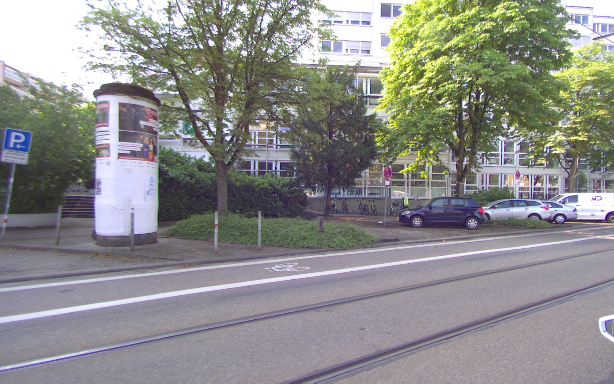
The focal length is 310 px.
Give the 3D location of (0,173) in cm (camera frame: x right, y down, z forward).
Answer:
(-1105, -70, 1127)

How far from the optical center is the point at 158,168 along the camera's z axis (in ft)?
28.9

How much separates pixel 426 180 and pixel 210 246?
2850 centimetres

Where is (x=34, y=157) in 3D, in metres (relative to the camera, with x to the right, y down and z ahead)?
(-10.19, -1.31, 11.68)

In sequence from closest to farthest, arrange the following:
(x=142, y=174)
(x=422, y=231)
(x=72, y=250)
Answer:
(x=72, y=250) < (x=142, y=174) < (x=422, y=231)

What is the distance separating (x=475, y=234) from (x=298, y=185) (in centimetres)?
905

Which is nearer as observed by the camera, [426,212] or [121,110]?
[121,110]

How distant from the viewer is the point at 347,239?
31.9 feet

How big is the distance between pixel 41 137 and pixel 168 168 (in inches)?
218

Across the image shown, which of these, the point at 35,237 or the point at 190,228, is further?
the point at 190,228

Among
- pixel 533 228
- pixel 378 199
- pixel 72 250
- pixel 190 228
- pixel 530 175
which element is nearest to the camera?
pixel 72 250

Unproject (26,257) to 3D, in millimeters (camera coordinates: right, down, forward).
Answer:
(-6478, 1379, 7208)

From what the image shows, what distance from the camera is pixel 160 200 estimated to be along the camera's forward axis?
8833 mm

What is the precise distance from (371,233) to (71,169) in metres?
11.2

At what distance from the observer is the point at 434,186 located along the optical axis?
27375 mm

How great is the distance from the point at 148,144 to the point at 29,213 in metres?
7.05

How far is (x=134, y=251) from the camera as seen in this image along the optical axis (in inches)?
314

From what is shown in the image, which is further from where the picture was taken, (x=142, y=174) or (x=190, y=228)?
(x=190, y=228)

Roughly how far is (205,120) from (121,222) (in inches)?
238

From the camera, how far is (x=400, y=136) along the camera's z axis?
1776 cm

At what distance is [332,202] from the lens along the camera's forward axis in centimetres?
2519

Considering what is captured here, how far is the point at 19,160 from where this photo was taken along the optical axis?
37.4 ft

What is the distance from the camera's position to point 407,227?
46.0ft
